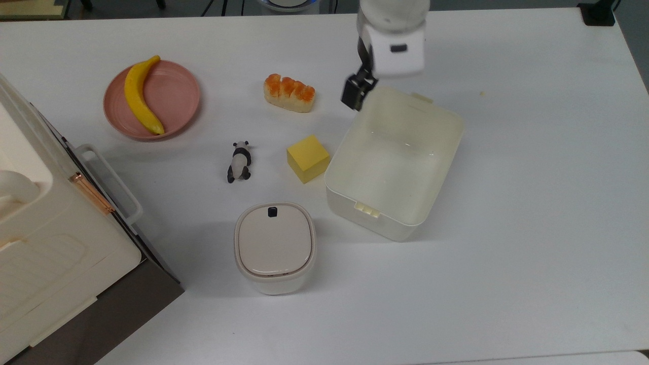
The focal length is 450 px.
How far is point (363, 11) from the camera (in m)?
0.56
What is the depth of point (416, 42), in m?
0.57
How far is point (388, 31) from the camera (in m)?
0.56
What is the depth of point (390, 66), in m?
0.56
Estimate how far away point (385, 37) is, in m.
0.56
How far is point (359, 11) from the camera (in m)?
0.57
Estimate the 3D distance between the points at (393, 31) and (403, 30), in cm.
1.2
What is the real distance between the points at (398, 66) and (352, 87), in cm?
11.7
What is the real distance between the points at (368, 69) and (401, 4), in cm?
15.7
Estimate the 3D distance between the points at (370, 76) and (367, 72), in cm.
0.8
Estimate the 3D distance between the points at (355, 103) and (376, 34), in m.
0.15
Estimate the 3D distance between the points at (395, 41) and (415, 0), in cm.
6.6
